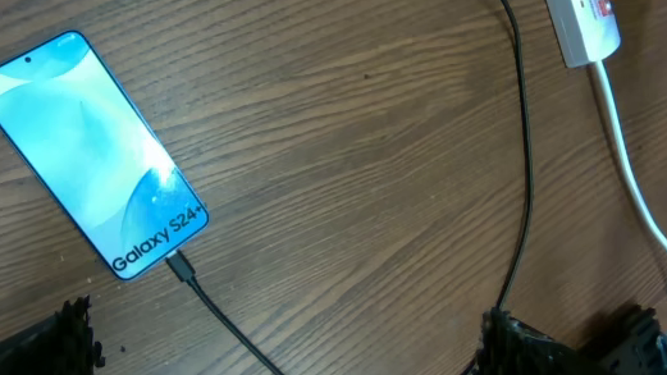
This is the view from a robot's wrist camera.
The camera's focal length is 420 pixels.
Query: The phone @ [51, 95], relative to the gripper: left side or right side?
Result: left
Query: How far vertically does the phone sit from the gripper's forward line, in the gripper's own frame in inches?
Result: up by 0.3 in
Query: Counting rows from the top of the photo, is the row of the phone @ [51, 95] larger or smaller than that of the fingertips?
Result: smaller
